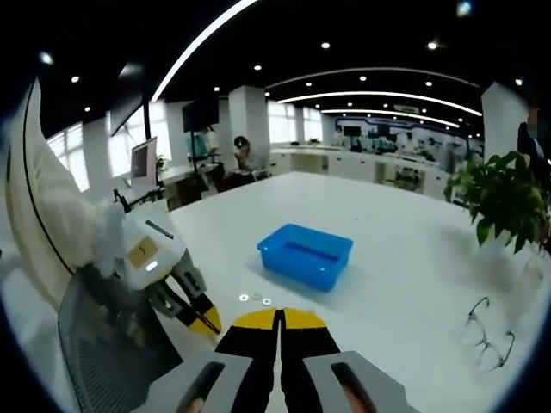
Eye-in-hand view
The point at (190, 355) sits 0.190 meters from the camera.
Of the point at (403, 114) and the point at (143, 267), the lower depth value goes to the point at (143, 267).
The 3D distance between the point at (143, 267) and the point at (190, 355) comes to 0.183 meters.
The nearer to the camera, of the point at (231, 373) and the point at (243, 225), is the point at (231, 373).
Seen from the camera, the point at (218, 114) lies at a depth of 1.615 meters.
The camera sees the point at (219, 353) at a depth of 0.053 meters.
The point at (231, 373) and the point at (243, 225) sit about 0.526 meters from each other.
